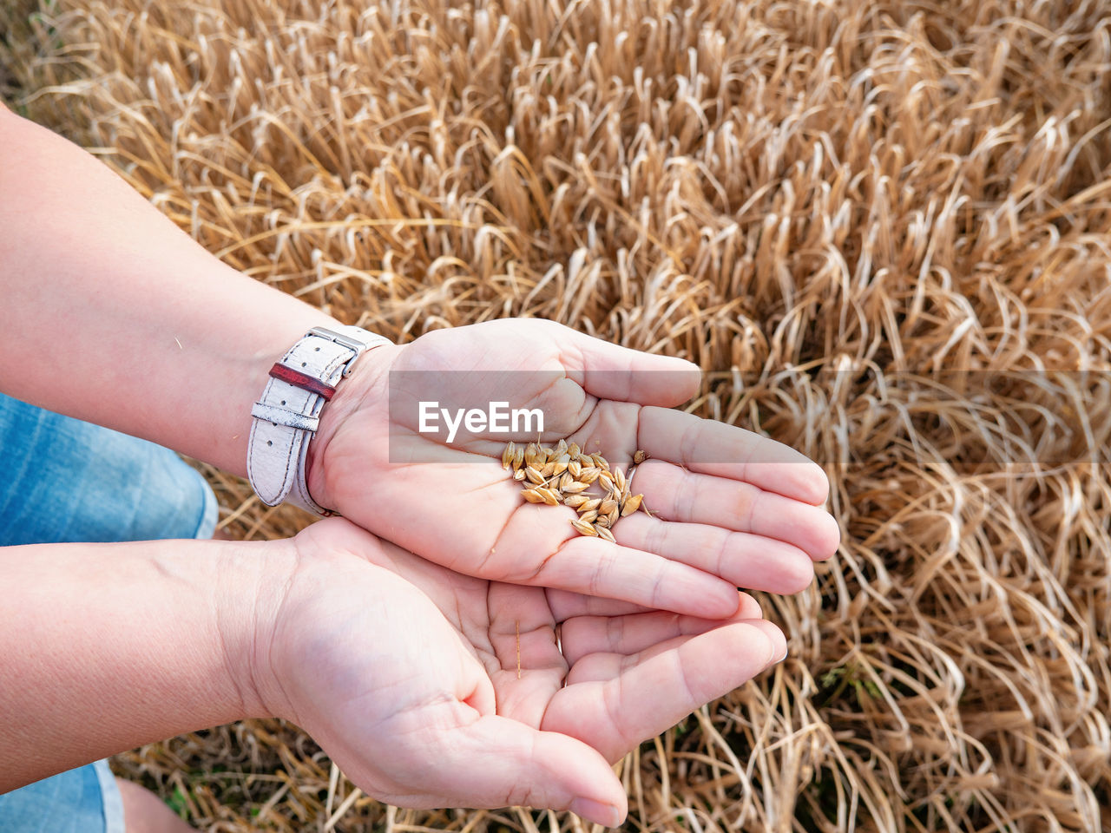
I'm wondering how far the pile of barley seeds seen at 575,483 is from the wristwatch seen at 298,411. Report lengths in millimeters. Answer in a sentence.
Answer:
The 3D distance between the wristwatch seen at 298,411 and the pile of barley seeds seen at 575,483 comes to 90 millimeters.
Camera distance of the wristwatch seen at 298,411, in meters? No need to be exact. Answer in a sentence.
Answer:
In this image, the depth of the wristwatch seen at 298,411 is roughly 0.33 meters.
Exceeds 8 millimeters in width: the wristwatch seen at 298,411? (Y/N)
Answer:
Y
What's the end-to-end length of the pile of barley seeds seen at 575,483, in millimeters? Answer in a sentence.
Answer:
At full length, the pile of barley seeds seen at 575,483 measures close to 50 millimeters.
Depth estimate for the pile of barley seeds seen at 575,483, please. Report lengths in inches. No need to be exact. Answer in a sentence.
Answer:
The range from the camera to the pile of barley seeds seen at 575,483 is 13 inches.
